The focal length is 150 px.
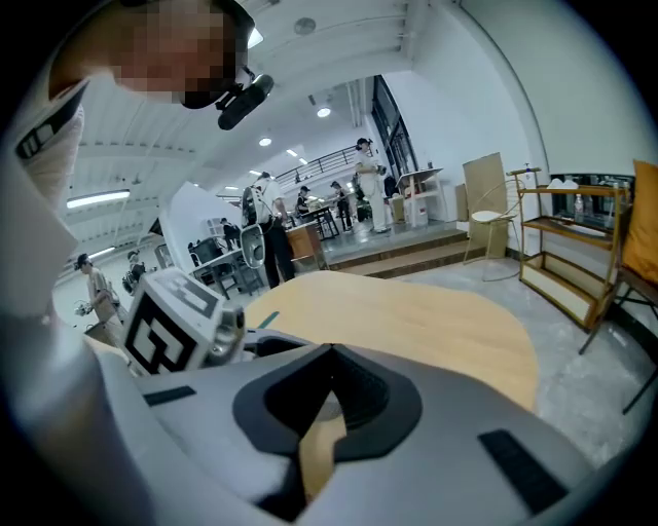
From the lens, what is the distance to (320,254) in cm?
207.9

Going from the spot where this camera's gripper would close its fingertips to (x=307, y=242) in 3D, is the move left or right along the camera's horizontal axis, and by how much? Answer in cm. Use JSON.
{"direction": "left", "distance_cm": 28.2}

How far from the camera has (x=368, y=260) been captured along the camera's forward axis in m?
1.832

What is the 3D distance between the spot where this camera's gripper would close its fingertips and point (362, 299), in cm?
39.9

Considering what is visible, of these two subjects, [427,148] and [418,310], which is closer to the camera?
[418,310]

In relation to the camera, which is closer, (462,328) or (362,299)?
(462,328)

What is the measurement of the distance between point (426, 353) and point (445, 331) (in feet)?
0.233

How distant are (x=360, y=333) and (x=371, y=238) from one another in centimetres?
199.0

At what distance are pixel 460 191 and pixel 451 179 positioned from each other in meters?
0.275

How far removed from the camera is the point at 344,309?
464 mm

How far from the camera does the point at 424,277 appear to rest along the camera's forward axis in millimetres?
1300

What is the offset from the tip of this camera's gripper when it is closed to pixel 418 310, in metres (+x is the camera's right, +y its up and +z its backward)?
(0.224, -0.056, -0.244)

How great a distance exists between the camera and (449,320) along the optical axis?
0.284 metres

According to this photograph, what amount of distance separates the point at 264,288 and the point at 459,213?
316.0 centimetres

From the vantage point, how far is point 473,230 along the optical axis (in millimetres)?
1432

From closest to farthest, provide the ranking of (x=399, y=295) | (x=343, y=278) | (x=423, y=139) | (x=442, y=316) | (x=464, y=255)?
(x=442, y=316), (x=399, y=295), (x=343, y=278), (x=464, y=255), (x=423, y=139)

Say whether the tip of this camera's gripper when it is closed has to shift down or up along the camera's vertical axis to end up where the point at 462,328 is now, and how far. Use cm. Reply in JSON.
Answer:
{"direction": "down", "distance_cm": 7.2}

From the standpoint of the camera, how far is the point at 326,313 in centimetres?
47.4

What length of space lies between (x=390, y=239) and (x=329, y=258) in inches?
34.85

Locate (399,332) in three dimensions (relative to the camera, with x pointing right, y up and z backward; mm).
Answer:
(149, -144, -312)

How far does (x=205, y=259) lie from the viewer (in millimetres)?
2949

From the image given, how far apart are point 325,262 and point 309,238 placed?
48.5cm

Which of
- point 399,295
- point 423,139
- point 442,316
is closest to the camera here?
point 442,316

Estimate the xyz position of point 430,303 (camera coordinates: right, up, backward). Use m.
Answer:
(0.255, -0.095, -0.358)

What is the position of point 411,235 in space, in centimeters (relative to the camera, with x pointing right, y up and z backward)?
(106.7, 41.7, -191.9)

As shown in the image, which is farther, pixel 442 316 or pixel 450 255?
pixel 450 255

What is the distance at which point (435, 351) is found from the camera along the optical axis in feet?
0.762
